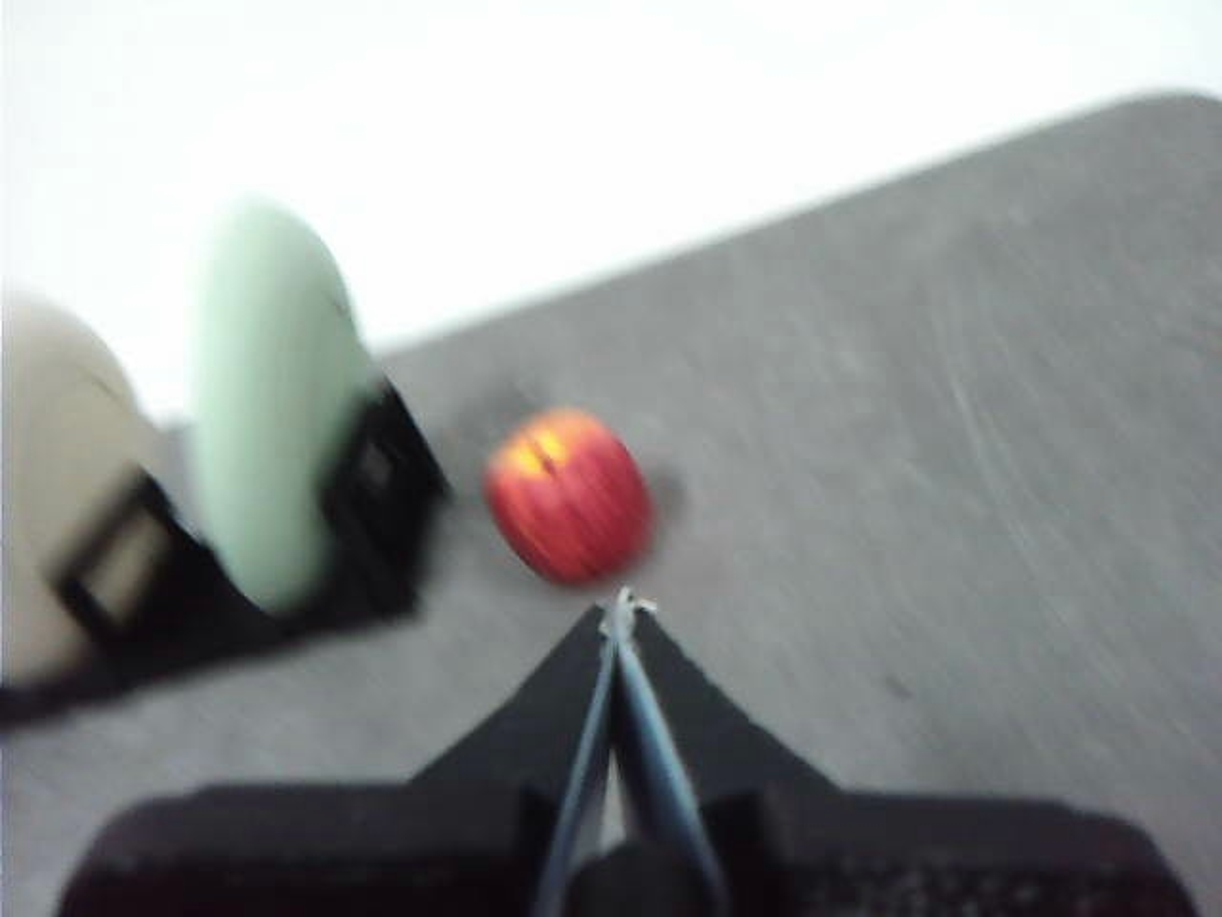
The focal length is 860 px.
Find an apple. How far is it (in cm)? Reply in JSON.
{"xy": [569, 495], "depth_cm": 37.7}
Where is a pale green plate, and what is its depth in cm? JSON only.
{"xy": [272, 405], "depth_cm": 37.1}
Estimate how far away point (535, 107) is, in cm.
69.7
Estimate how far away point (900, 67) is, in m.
0.682
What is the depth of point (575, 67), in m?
0.681
